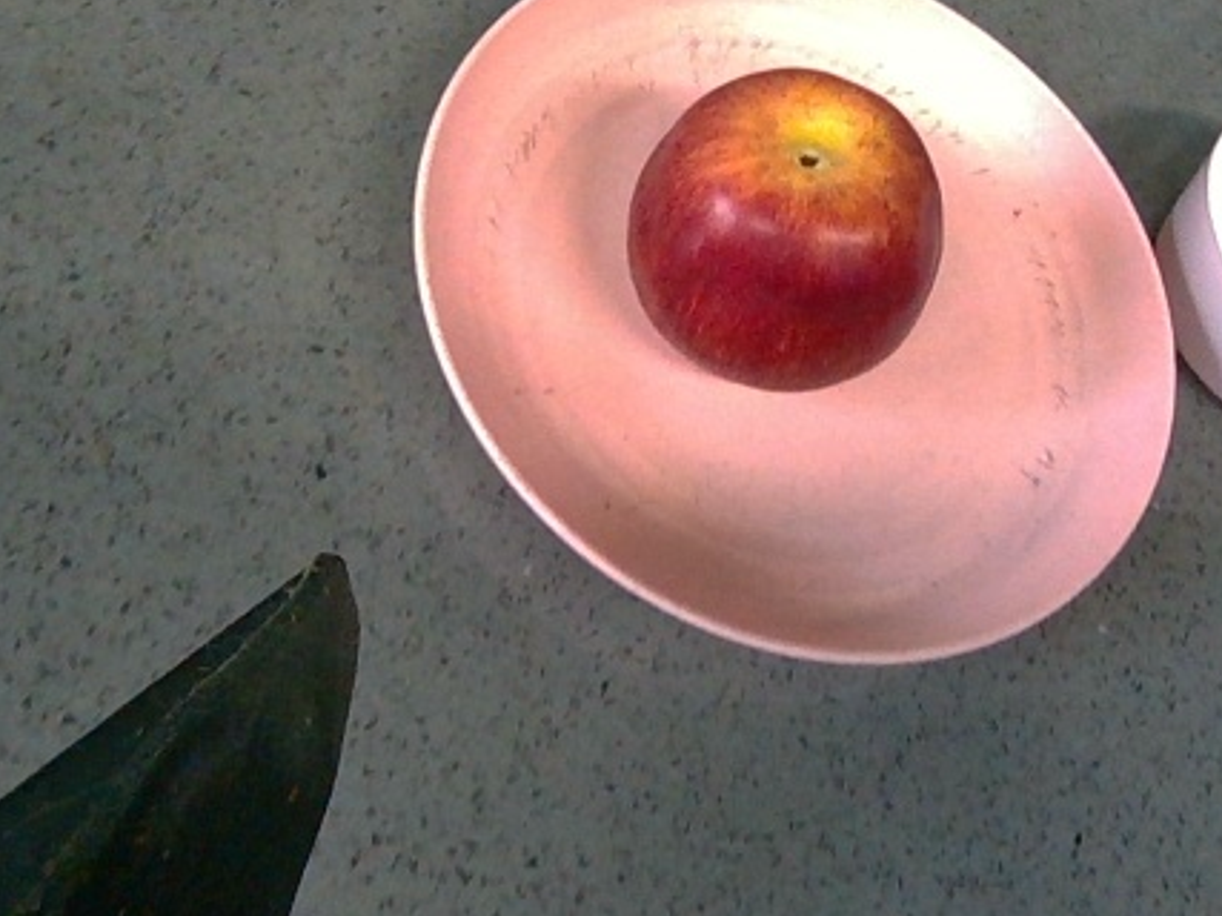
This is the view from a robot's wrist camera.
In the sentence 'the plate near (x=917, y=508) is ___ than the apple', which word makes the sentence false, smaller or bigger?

Smaller.

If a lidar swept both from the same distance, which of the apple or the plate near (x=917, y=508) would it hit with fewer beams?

The apple.

